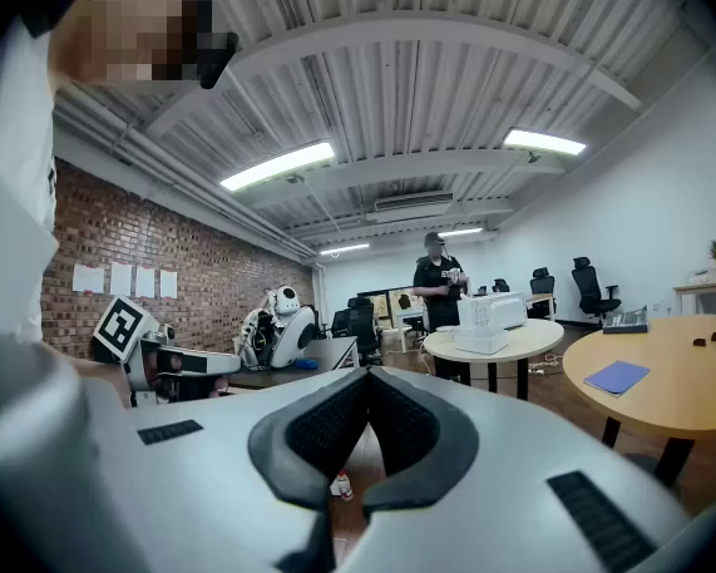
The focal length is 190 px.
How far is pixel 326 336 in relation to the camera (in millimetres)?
4556

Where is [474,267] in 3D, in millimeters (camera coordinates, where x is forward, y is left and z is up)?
(4842, -3337, 508)

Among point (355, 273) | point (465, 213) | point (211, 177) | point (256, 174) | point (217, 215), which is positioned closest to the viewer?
point (256, 174)

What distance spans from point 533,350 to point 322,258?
16.000 ft

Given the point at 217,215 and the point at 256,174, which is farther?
the point at 217,215

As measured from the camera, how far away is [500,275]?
15.241ft

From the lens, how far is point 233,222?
277.0 cm

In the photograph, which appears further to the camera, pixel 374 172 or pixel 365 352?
pixel 365 352

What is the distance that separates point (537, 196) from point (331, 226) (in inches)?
172.75

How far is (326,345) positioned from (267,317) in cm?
61.4

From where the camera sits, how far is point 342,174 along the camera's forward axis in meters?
2.32

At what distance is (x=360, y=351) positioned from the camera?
8.930 feet

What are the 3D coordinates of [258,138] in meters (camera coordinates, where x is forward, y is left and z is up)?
(1.642, 1.138, 1.627)

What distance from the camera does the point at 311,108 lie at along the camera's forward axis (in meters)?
1.40

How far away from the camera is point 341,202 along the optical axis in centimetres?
338.8

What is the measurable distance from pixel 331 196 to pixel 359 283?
250.5 cm

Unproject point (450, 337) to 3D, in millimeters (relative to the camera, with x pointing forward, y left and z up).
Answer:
(1327, -699, -400)

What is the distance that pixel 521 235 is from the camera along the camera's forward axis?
3.42 meters

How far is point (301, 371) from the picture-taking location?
3.501 feet

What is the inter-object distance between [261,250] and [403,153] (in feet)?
10.18

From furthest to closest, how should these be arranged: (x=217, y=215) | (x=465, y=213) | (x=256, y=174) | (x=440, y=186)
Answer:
(x=465, y=213) > (x=440, y=186) > (x=217, y=215) > (x=256, y=174)

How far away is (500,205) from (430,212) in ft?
6.28
